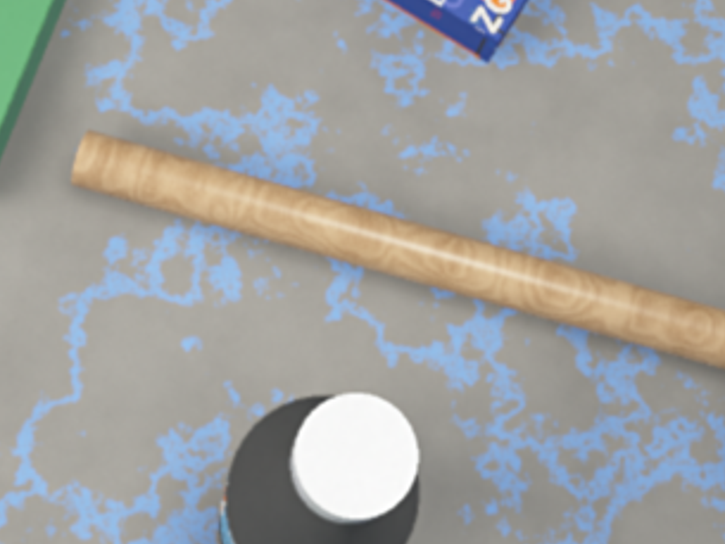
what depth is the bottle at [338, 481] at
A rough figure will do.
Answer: 34 cm, roughly.
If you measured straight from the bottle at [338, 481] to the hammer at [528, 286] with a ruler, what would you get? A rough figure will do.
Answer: My estimate is 25 cm.
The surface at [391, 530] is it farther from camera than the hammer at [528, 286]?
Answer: No.
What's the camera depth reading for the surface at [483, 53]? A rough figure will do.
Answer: 62 cm from the camera.
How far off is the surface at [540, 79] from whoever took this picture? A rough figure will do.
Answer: 63 cm, roughly.
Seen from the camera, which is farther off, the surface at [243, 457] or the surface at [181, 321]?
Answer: The surface at [181, 321] is further away.
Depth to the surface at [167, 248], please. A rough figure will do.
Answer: Estimated at 59 cm.
